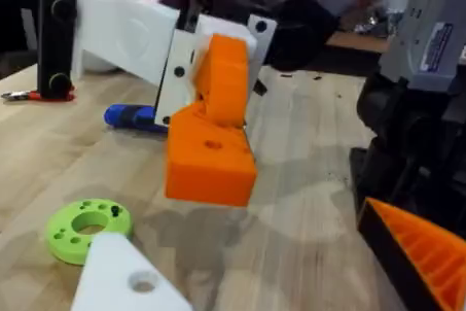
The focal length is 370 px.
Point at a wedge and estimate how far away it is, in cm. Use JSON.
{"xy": [211, 154], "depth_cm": 16.1}
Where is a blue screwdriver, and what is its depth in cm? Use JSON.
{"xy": [133, 116], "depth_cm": 59.9}
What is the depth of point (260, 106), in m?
0.72
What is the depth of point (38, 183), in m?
0.49
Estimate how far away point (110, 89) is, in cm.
77.2
